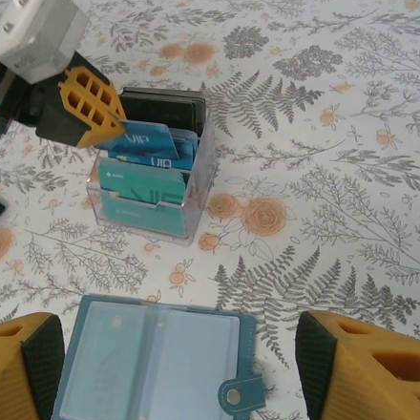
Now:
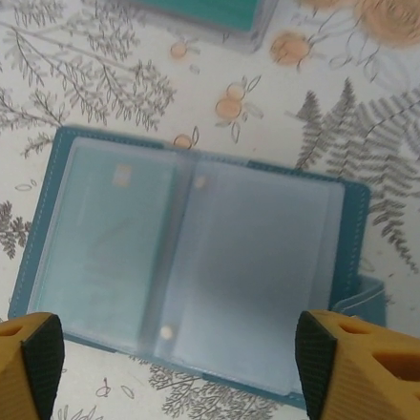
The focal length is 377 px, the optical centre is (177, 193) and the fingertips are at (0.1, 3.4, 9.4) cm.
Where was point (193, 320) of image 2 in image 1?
[157, 410]
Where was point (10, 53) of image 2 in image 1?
[58, 255]
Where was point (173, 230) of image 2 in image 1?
[145, 352]
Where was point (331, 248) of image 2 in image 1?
[234, 356]
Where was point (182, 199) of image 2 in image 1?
[151, 333]
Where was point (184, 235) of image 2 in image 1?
[152, 355]
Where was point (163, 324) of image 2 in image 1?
[140, 414]
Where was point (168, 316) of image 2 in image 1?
[143, 408]
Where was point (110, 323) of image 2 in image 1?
[108, 415]
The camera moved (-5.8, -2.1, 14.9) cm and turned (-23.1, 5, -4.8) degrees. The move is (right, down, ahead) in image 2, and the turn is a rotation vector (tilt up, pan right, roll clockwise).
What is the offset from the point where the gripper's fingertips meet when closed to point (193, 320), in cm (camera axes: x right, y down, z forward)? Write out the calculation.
Match in image 1: (157, 410)
Lens distortion: small
Corrected for the turn = (157, 410) rotated by (23.1, -5, 4.8) degrees = (118, 236)
Shift in y = 236 - 320 = -84 px
Pixels from centre = 236 - 193 = 43 px
Depth = (focal length * move down - pixels from centre * move ahead) / shift = (377 * (-2.1) - 43 * 14.9) / (-84) = (-791.7 - 640.7) / (-84) = -1432.4 / (-84) = 17.1 cm
Right of the camera = (x - centre x) * depth / focal length = (193 - 177) * 17.1 / 377 = 0.7 cm
Down from the camera = (y - centre y) * depth / focal length = (320 - 193) * 17.1 / 377 = 5.8 cm
Offset = (right, down, depth) - fingertips = (0.7, 5.8, 17.1) - (0.1, 3.4, 9.4) = (0.6, 2.4, 7.7) cm
If I closed now, would that point be between the fingertips? no
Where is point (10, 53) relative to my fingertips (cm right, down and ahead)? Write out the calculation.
Match in image 1: (58, 255)
Lens distortion: small
Corrected for the turn = (58, 255) rotated by (23.1, -5, 4.8) degrees = (19, 88)
Shift in y = 88 - 53 = 35 px
Pixels from centre = 88 - 193 = -105 px
Depth = (focal length * move down - pixels from centre * move ahead) / shift = (377 * (-2.1) - (-105) * 14.9) / 35 = (-791.7 - (-1564.5)) / 35 = 772.8 / 35 = 22.1 cm
Right of the camera = (x - centre x) * depth / focal length = (10 - 177) * 22.1 / 377 = -9.8 cm
Down from the camera = (y - centre y) * depth / focal length = (53 - 193) * 22.1 / 377 = -8.2 cm
Offset = (right, down, depth) - fingertips = (-9.8, -8.2, 22.1) - (0.1, 3.4, 9.4) = (-9.9, -11.6, 12.7) cm
If I closed now, would that point be between the fingertips? no
